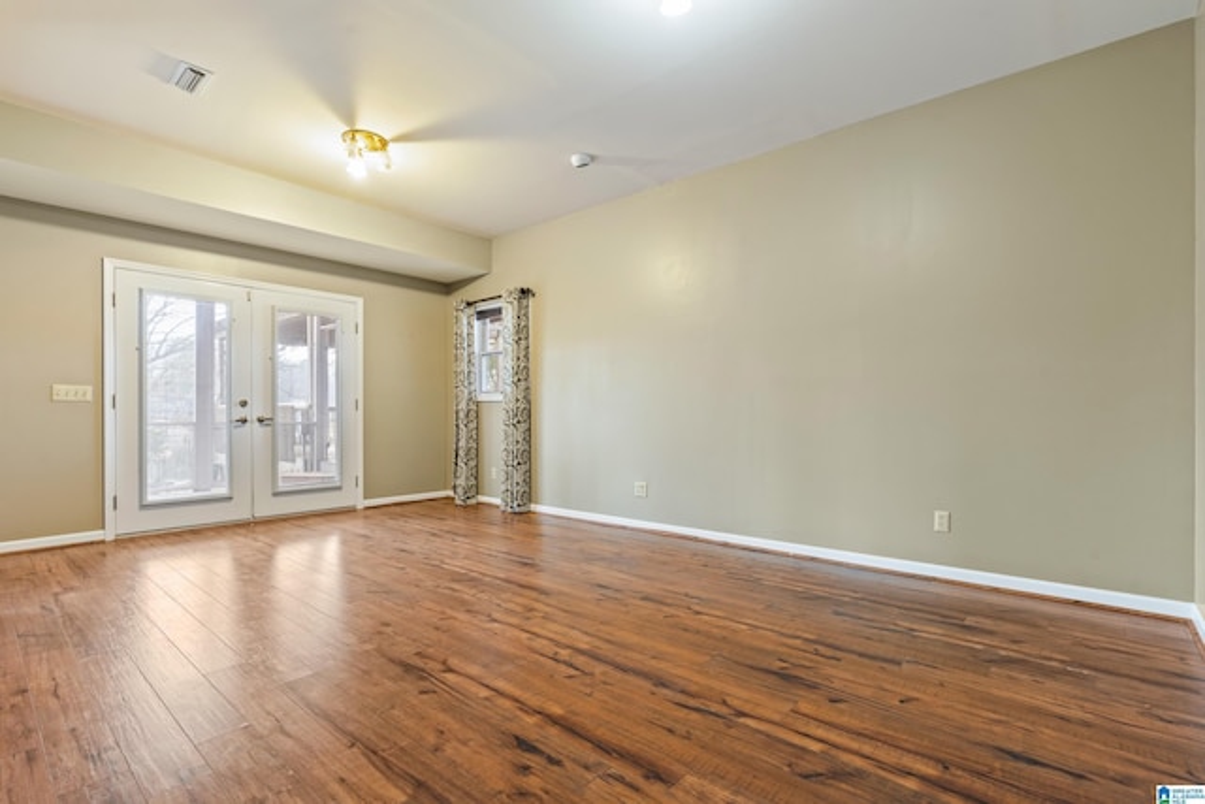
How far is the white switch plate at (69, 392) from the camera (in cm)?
421.5
